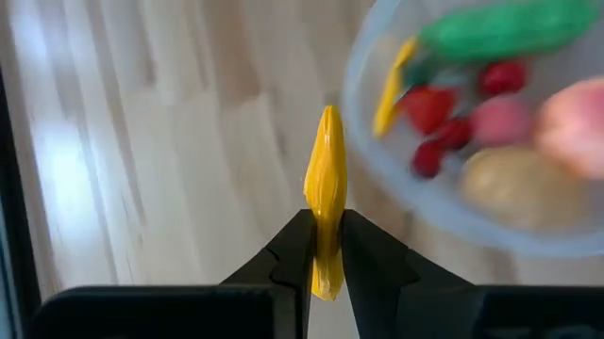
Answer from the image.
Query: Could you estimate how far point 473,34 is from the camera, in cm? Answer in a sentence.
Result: Point 473,34 has a depth from the camera of 17.0 cm.
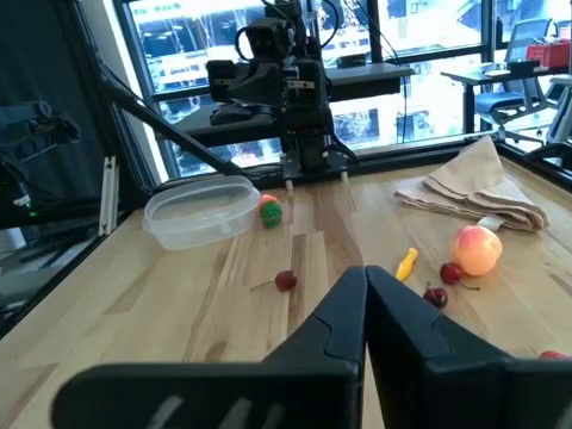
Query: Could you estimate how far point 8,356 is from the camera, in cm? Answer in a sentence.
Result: Point 8,356 has a depth from the camera of 40.7 cm.
